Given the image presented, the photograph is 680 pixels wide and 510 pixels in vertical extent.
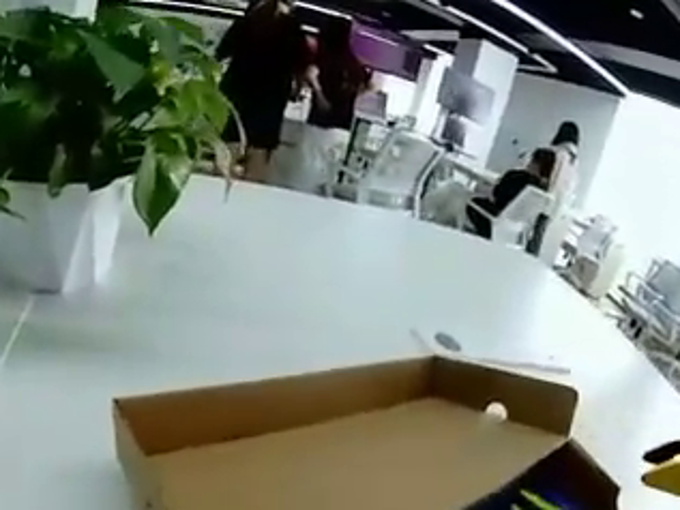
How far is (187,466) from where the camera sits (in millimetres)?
240

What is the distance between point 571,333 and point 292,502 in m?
0.78

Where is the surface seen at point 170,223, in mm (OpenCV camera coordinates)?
(-255, -54, 663)

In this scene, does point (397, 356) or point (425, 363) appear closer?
point (425, 363)

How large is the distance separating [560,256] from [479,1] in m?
3.24

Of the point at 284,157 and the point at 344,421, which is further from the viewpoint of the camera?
the point at 284,157

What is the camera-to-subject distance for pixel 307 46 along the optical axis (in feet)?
8.79

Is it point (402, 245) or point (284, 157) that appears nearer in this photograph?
point (402, 245)

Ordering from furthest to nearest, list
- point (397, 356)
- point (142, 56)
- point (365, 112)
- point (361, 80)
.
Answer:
point (365, 112), point (361, 80), point (397, 356), point (142, 56)

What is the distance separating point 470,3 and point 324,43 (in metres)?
3.53

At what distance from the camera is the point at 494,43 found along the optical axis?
5873mm

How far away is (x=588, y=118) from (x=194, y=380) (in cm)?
654.7

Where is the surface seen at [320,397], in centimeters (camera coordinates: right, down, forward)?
(-1.3, 10.7, 33.2)

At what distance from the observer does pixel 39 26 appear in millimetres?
295

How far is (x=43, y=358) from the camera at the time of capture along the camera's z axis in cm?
31.5

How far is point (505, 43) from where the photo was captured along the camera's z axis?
5.92 metres

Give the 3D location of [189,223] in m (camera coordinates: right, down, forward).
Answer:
(-0.231, -0.053, 0.685)

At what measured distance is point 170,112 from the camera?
1.388 feet

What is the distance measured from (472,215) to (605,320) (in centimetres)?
220.3

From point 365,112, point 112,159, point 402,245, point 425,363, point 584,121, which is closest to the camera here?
point 112,159

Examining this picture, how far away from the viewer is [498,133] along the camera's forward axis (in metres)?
6.61

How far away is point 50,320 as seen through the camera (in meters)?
0.36

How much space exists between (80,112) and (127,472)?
11.04 inches
